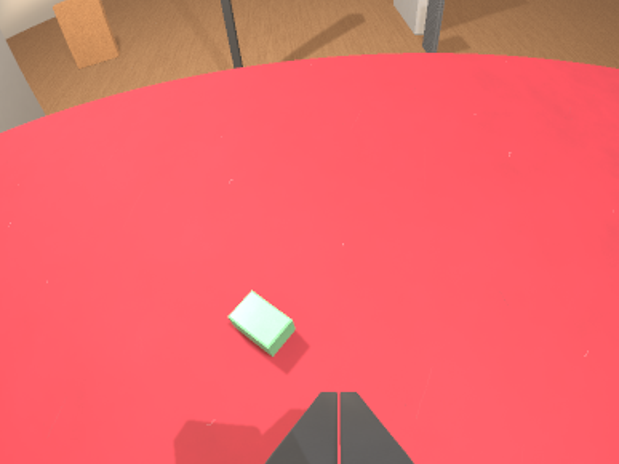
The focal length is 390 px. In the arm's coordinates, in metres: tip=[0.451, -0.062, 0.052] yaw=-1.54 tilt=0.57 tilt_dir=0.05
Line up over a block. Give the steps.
Block: at (263, 324)
Spot straight below the gripper: (340, 423)
Error right in the image ~ -0.043 m
Error up in the image ~ 0.053 m
Image right, in the arm's axes = (cos(yaw), sin(yaw)) = (cos(-1.54), sin(-1.54)) = (0.031, -1.000)
Image up, in the arm's axes = (-sin(yaw), cos(yaw)) = (1.000, 0.031)
Move = error right * image right + error up * image up = -0.043 * (0.031, -1.000) + 0.053 * (1.000, 0.031) = (0.052, 0.045) m
Goal = tip + move = (0.451, -0.062) + (0.052, 0.045) = (0.503, -0.017) m
Distance to move = sqrt(0.052**2 + 0.045**2) = 0.069 m
Lined up before moving (within 0.02 m)? 0.069 >= 0.02, so no
